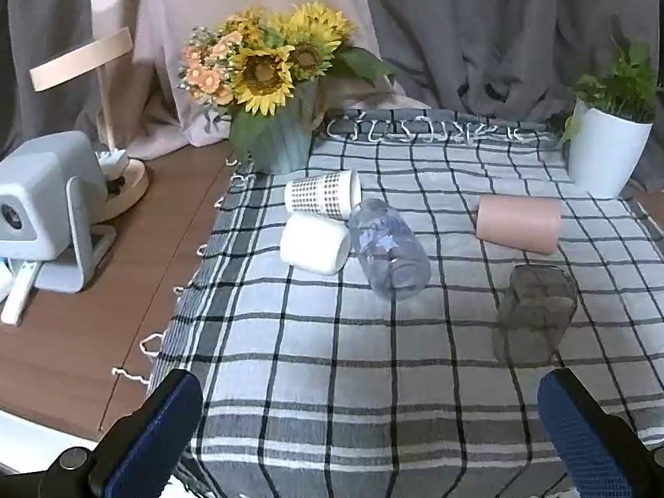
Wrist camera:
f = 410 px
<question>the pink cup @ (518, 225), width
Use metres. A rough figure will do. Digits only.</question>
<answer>0.07</answer>
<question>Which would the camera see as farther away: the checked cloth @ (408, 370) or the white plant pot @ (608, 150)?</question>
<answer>white plant pot</answer>
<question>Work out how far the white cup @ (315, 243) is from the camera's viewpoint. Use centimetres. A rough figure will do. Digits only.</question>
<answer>46</answer>
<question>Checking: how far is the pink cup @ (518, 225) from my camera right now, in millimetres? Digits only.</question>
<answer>494</answer>
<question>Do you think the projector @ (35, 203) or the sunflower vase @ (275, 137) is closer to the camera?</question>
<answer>projector</answer>
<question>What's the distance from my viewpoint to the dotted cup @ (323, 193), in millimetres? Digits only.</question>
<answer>535</answer>
